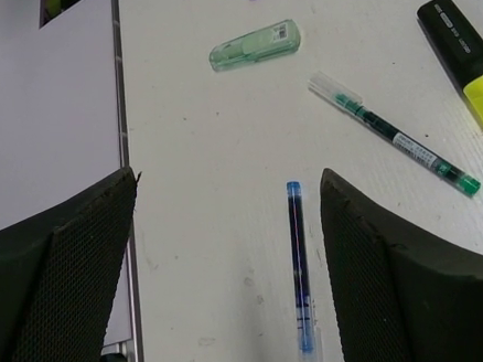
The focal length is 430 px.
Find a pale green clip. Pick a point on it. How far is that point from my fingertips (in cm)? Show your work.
Where the fingertips would meet: at (225, 179), depth ~ 14.9 cm
Pale green clip: at (255, 45), depth ~ 36.9 cm
Ahead = object depth - fingertip depth = 36.9 - 14.9 = 22.0 cm
Right of the fingertips ~ 1.6 cm
Down from the fingertips ~ -8.9 cm
Total distance = sqrt(ahead**2 + right**2 + down**2) = sqrt(22.0**2 + 1.6**2 + (-8.9)**2) = 23.8 cm
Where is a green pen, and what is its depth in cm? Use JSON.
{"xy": [393, 136], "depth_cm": 29.0}
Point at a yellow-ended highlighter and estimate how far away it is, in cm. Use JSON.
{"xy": [473, 64], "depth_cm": 27.2}
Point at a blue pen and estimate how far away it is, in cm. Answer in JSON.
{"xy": [299, 263], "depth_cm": 29.2}
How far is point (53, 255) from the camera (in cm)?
8.8
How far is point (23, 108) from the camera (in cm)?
52.9
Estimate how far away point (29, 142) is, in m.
0.499
